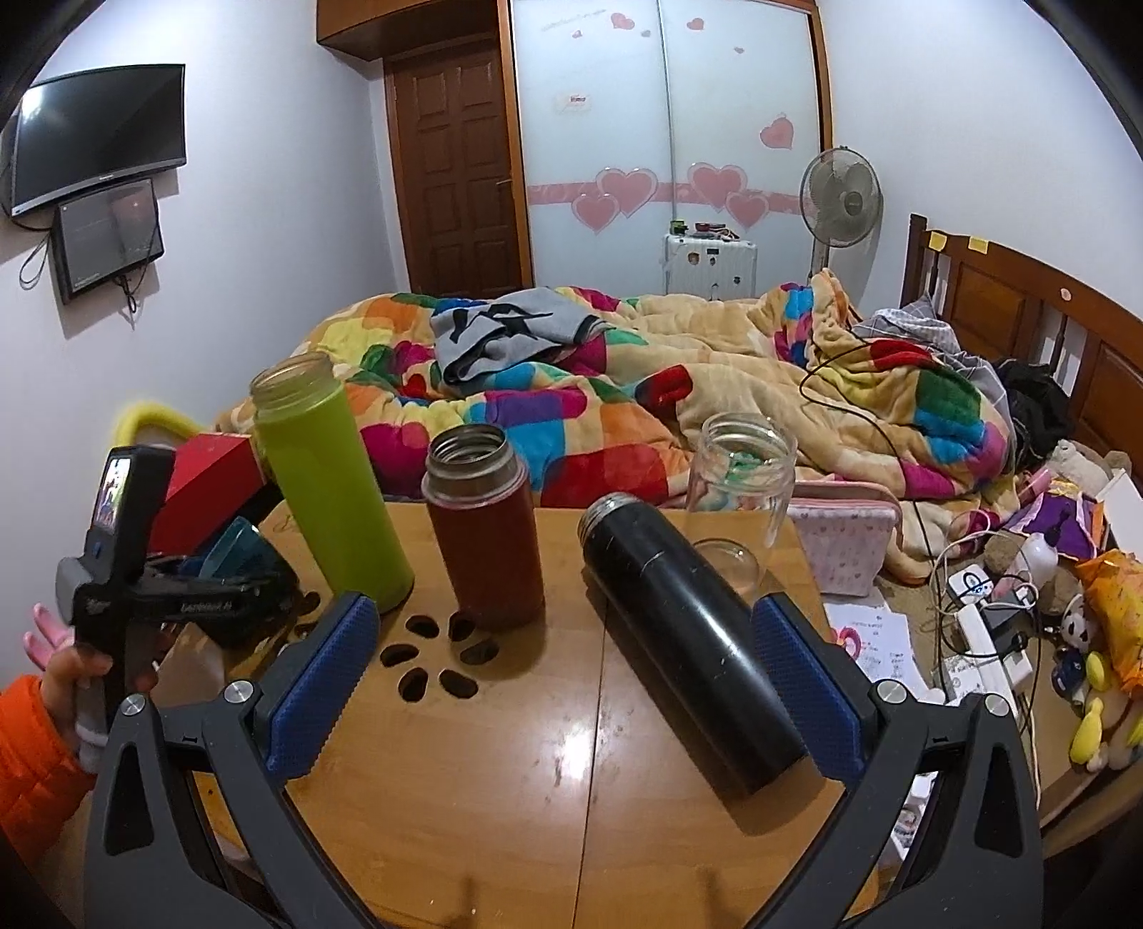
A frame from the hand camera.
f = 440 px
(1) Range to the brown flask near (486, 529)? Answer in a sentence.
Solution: Measured from the camera, the brown flask near (486, 529) is 0.231 metres away.
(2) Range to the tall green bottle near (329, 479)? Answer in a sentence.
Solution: Measured from the camera, the tall green bottle near (329, 479) is 0.234 metres away.
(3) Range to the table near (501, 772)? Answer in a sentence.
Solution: Measured from the camera, the table near (501, 772) is 0.199 metres away.
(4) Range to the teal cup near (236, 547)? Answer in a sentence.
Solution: Measured from the camera, the teal cup near (236, 547) is 0.257 metres away.
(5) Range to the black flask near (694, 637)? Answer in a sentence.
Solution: Measured from the camera, the black flask near (694, 637) is 0.207 metres away.
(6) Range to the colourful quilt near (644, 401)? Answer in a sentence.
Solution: Measured from the camera, the colourful quilt near (644, 401) is 0.674 metres away.
